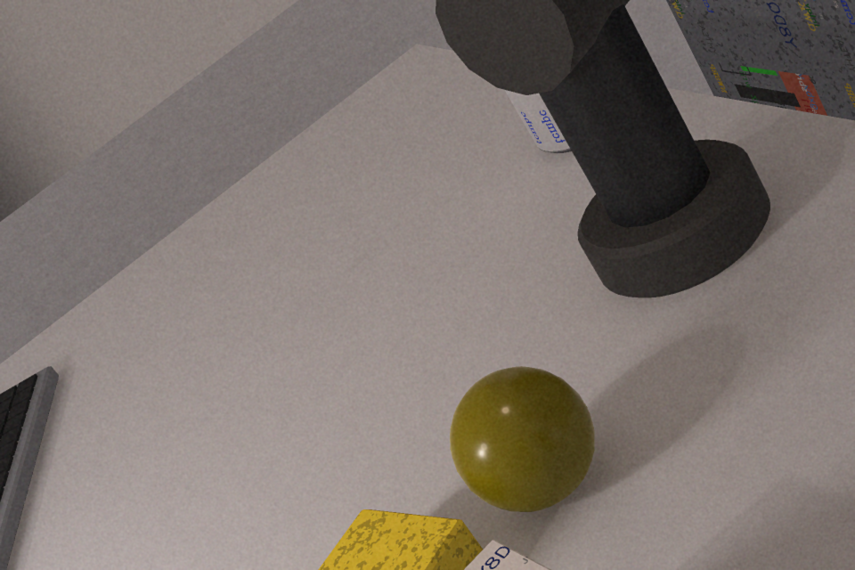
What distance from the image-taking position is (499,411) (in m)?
0.601

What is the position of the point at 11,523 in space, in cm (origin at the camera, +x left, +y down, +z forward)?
(27.5, 15.7, 90.1)

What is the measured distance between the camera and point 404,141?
109.8 cm

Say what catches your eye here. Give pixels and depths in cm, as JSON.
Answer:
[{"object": "ball", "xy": [522, 439], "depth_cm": 59.6}]

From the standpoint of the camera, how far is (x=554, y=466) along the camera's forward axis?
1.966ft

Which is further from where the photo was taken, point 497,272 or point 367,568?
point 497,272

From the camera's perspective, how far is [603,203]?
73.3cm

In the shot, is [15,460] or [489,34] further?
[15,460]

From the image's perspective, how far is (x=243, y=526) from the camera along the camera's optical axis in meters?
0.762

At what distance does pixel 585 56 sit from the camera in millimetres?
671

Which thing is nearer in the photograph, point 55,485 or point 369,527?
point 369,527

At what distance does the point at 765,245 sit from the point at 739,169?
4.2cm

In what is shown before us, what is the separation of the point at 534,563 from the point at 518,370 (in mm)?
138

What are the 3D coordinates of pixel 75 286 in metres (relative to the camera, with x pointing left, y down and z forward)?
(0.996, 0.004, 3.854)

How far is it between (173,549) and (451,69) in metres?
0.544

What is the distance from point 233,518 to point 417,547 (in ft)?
0.637

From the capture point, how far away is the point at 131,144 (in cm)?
473.8

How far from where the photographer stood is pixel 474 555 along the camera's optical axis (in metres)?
0.615
